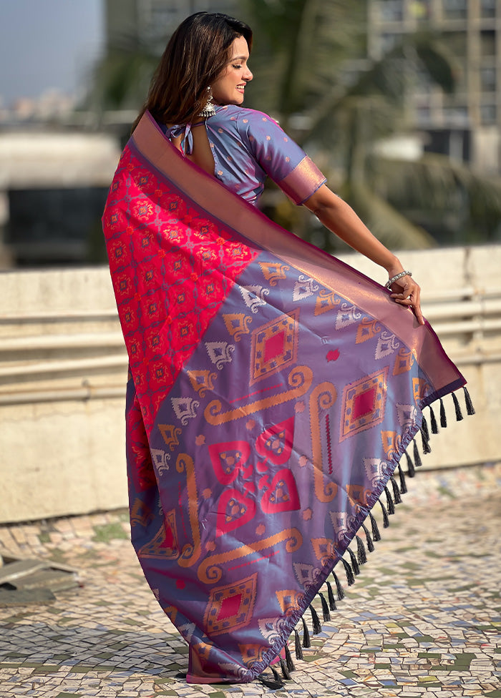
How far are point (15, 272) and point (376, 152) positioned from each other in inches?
407

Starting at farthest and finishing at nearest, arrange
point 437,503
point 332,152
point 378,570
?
1. point 332,152
2. point 437,503
3. point 378,570

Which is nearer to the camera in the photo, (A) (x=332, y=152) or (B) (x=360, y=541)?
(B) (x=360, y=541)

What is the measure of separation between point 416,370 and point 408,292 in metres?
0.23

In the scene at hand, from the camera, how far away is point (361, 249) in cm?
286

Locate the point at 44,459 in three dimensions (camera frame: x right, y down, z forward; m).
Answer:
(-0.98, 0.52, 4.50)

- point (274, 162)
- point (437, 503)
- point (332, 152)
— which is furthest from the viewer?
point (332, 152)

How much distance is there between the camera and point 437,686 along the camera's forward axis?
9.27 feet

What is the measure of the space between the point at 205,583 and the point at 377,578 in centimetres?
131

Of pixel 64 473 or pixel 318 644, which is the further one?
pixel 64 473

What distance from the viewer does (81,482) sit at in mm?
4578

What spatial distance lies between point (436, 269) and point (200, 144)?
275cm

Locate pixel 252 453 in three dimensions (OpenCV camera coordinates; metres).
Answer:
(0.01, 0.31, 2.78)

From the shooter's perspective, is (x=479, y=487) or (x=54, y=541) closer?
(x=54, y=541)

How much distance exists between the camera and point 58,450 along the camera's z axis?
14.9ft

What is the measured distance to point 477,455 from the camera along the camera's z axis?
5.38 m

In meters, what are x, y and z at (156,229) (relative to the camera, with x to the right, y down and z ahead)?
(-0.28, -0.36, 2.84)

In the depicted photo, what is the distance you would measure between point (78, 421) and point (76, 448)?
131mm

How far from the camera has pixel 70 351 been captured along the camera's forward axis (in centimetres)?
461

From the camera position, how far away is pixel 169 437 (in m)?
2.83

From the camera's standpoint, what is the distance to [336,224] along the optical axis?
9.26ft

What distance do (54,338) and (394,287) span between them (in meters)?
2.10

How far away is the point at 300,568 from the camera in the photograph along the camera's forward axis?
9.16ft
